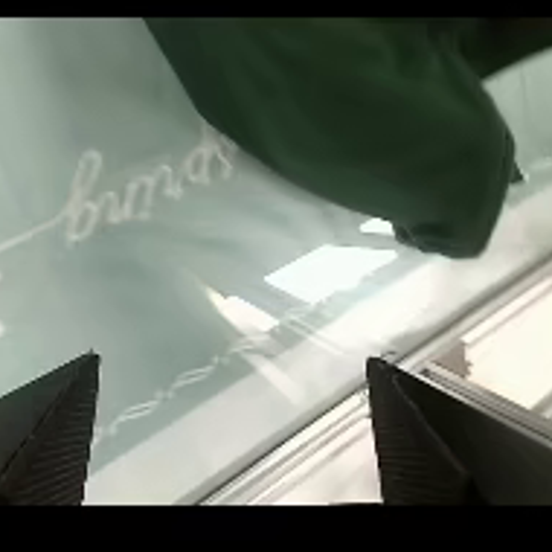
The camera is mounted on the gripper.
Would point column 260, row 132 be more than 700 mm from the camera in this shot? True or false?
false
Looking at this photo, what's the depth of point column 335, row 143, in mm?
~356 mm
Depth to point column 204, row 143, please. I need it in mm.
~345 mm
I want the depth gap: how far behind point column 65, row 135 is point column 216, row 312, in mm?
~66 mm
need distance point column 321, row 414 to point column 335, row 143
I need it in mm.
~171 mm
Can you see whether point column 321, row 414 or point column 515, row 321 is farther from the camera?
point column 515, row 321
